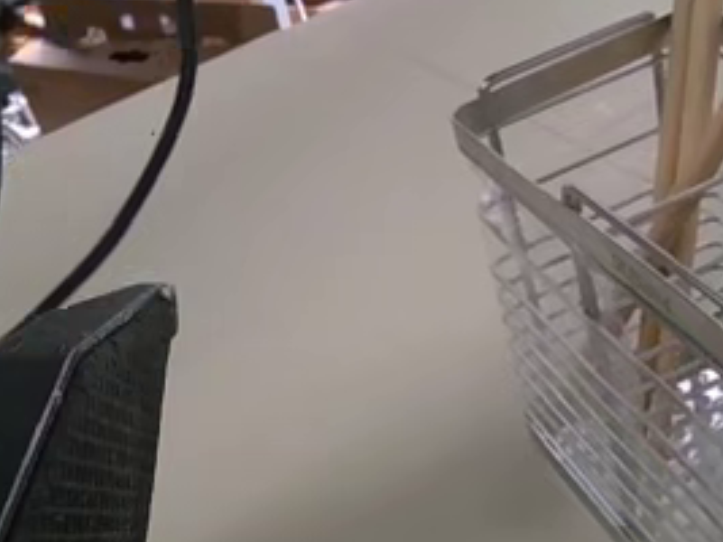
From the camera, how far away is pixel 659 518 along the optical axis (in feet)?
1.022

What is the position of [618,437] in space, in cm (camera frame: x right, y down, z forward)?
(7.4, 4.8, 31.2)

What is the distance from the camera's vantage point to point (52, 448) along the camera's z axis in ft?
0.223

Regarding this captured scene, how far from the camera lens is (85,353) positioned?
77 millimetres

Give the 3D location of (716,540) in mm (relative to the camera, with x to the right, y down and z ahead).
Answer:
(92, 70, 281)

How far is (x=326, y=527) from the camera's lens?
37.6 cm

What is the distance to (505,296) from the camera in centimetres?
33.0

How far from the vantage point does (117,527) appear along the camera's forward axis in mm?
80

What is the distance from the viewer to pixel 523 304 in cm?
32.7

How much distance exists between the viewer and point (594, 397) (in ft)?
1.035

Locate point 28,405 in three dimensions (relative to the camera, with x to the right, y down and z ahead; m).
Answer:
(-0.022, 0.009, 0.070)

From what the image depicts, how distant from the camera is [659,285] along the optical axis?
0.230 meters
